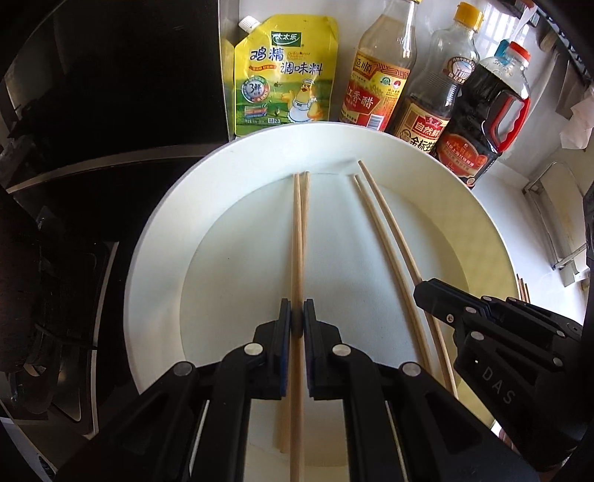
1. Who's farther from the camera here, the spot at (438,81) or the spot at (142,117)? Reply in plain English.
Of the spot at (438,81) and the spot at (142,117), the more distant from the viewpoint is the spot at (142,117).
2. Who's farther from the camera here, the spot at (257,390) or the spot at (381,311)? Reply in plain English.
Of the spot at (257,390) and the spot at (381,311), the more distant from the viewpoint is the spot at (381,311).
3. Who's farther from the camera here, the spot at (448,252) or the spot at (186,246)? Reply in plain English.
Of the spot at (448,252) and the spot at (186,246), the more distant from the viewpoint is the spot at (448,252).
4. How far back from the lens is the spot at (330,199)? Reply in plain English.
The camera depth at the spot at (330,199) is 20.6 centimeters.
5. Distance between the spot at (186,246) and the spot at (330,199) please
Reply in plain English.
Straight-line distance, the spot at (186,246) to the spot at (330,199): 13.2 centimeters.
